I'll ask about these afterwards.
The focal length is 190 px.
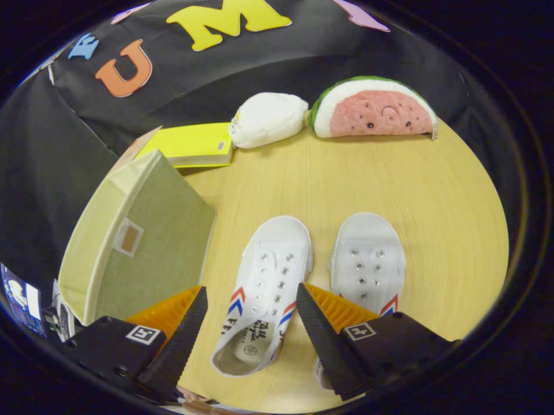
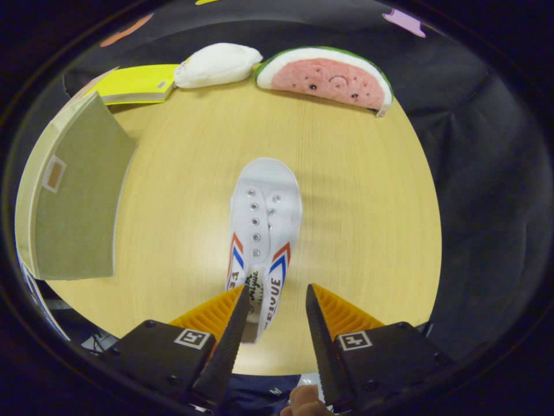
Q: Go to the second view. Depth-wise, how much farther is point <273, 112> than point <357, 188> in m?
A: approx. 0.044 meters
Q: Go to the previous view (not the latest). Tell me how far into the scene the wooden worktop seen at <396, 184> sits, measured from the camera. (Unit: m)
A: approx. 0.260 meters
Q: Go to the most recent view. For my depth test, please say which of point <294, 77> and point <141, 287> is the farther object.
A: point <294, 77>
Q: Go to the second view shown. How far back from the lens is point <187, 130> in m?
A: approx. 0.281 meters
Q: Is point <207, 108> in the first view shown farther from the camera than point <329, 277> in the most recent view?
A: yes
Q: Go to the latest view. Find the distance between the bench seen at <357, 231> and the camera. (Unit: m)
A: approx. 0.248 meters
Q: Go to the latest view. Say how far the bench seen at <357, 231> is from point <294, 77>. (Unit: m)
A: approx. 0.335 meters
